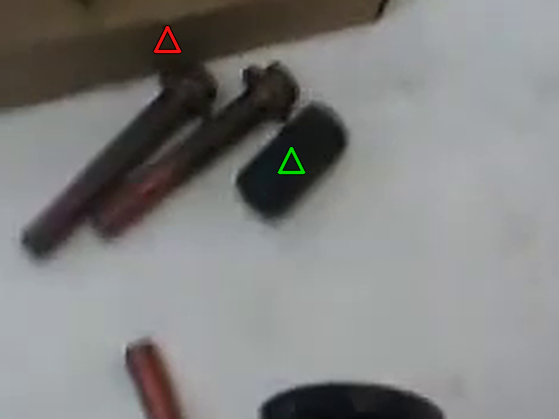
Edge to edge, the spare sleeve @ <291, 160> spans 18 millimeters.
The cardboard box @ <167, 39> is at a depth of 350 millimeters.
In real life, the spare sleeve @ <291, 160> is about 39 millimeters long.
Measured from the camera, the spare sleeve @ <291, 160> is 349 millimeters away.
